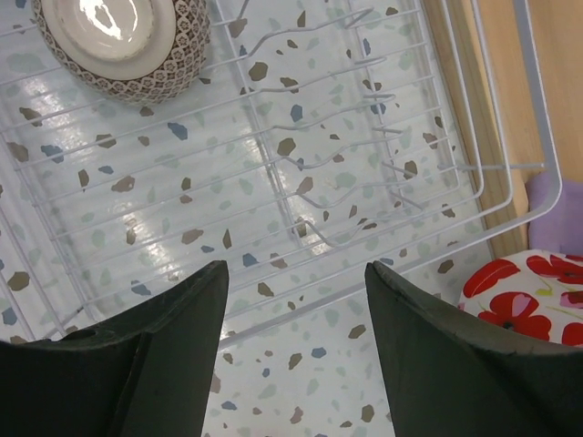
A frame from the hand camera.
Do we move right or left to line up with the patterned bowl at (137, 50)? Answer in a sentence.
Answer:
To center on the patterned bowl at (137, 50), the arm must translate left.
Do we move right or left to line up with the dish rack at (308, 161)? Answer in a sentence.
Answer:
To center on the dish rack at (308, 161), the arm must translate right.
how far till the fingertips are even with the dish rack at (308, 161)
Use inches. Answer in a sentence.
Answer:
Counting only the direction the gripper points, the dish rack at (308, 161) is ahead of the jaw tips by 7.2 inches.
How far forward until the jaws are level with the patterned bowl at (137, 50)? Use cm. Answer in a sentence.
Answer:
Measured along the approach axis, the fingertips are short of the patterned bowl at (137, 50) by 13.9 centimeters.
